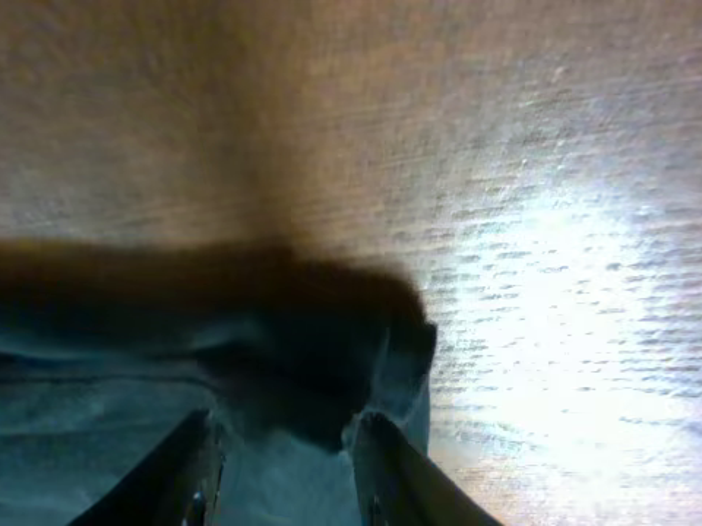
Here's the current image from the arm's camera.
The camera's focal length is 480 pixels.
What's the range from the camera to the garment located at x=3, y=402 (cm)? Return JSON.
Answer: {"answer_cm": 11.9}
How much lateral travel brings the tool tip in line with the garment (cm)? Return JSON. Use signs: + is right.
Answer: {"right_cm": -7.2}
